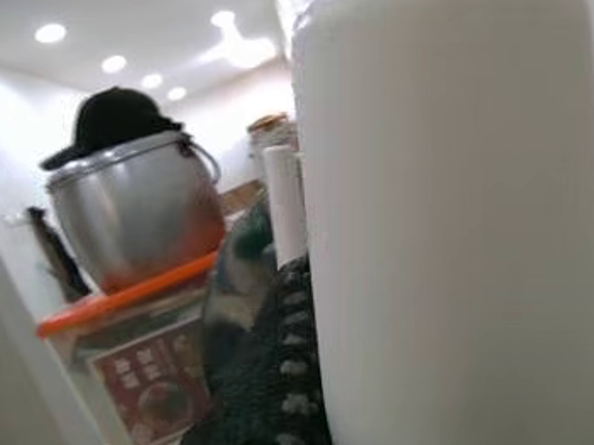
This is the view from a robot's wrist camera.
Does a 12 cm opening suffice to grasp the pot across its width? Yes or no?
No.
